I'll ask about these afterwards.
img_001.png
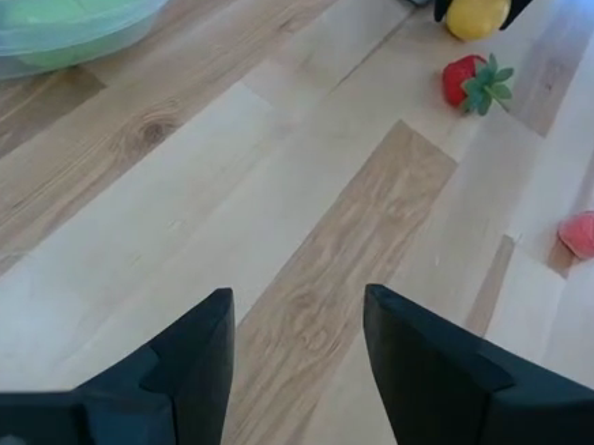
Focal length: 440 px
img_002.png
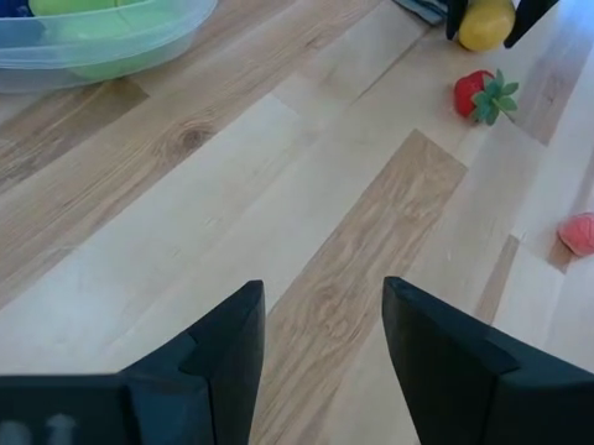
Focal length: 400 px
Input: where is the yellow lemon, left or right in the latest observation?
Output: right
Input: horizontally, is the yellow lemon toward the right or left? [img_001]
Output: right
